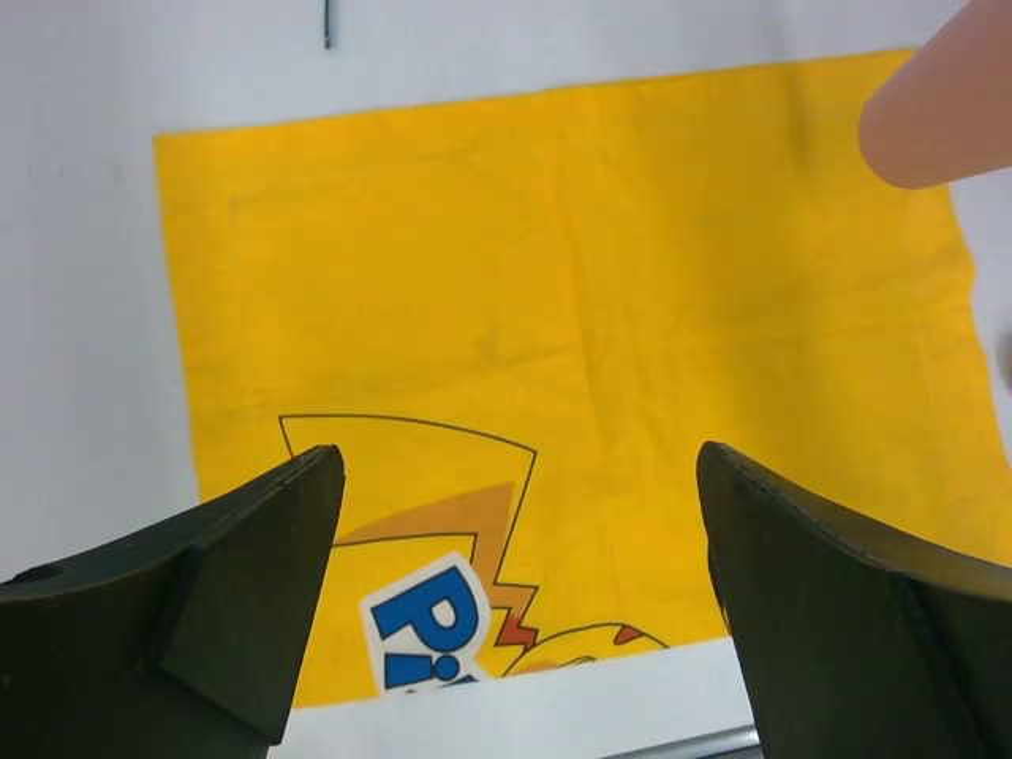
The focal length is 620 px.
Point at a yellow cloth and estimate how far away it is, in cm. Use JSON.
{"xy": [606, 277], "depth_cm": 42.1}
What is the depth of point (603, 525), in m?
0.414
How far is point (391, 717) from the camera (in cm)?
40.6
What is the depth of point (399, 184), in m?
0.418
